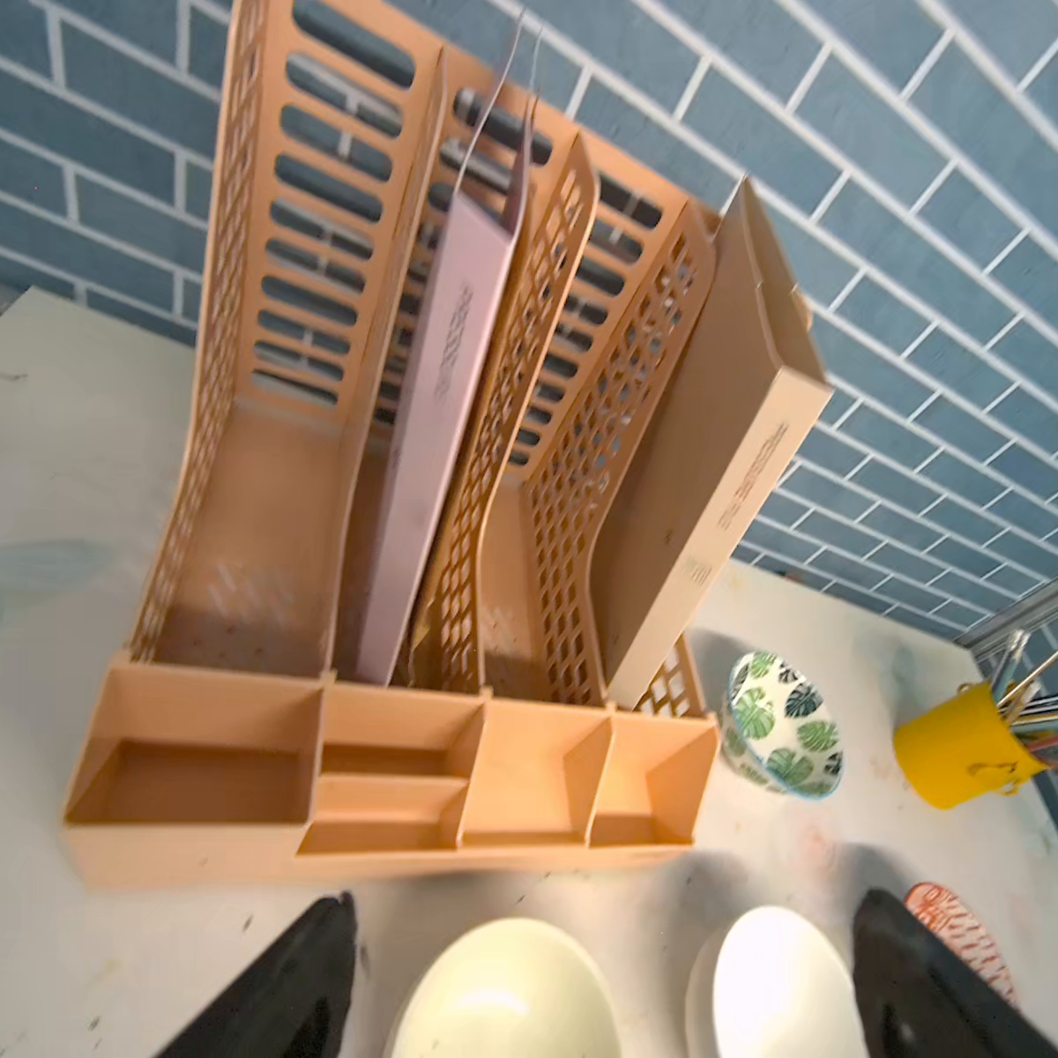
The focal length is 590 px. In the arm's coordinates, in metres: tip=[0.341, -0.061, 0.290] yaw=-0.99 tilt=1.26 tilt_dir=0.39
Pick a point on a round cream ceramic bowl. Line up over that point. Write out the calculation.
Round cream ceramic bowl: at (511, 997)
Where the gripper would land: (304, 1047)
Error right in the image ≈ 0.100 m
Error up in the image ≈ 0.024 m
Image right, in the arm's axes = (cos(yaw), sin(yaw)) = (cos(-0.99), sin(-0.99)) = (0.549, -0.836)
Image up, in the arm's axes = (-sin(yaw), cos(yaw)) = (0.836, 0.549)
Move = error right × image right + error up × image up = 0.100 × (0.549, -0.836) + 0.024 × (0.836, 0.549) = (0.075, -0.070) m
Target = tip + move = (0.341, -0.061) + (0.075, -0.070) = (0.416, -0.131) m
Length of the move = √(0.075² + (-0.070)²) = 0.103 m
Lined up before the move (within 0.02 m)? 0.103 ≥ 0.02, so no
